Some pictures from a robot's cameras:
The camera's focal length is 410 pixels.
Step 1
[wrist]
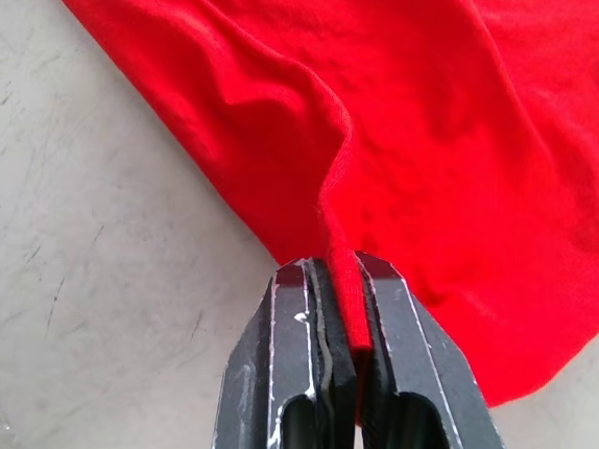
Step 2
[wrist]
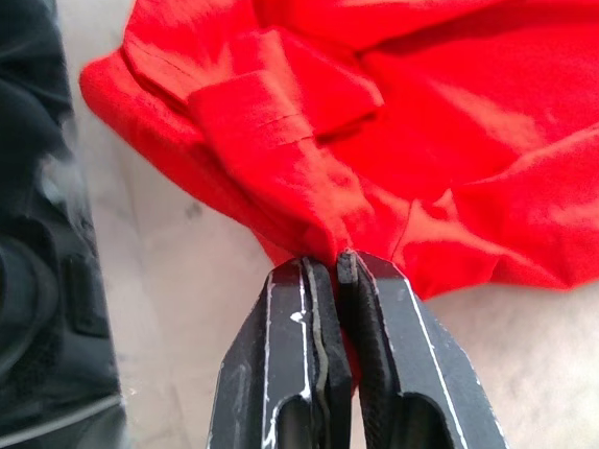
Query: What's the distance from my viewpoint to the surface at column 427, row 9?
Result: about 155mm
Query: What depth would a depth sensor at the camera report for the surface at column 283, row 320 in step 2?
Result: about 67mm
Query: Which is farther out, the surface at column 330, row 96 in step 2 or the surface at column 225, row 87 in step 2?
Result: the surface at column 330, row 96 in step 2
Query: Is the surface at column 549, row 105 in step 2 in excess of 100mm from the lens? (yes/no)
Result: yes
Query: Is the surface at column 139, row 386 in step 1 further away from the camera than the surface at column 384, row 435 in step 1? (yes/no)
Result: yes
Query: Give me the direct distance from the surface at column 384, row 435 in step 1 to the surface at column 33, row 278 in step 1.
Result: about 125mm
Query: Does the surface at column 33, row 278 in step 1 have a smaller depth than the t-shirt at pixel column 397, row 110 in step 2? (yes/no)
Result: yes
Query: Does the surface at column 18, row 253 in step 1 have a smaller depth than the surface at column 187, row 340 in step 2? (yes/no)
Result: yes
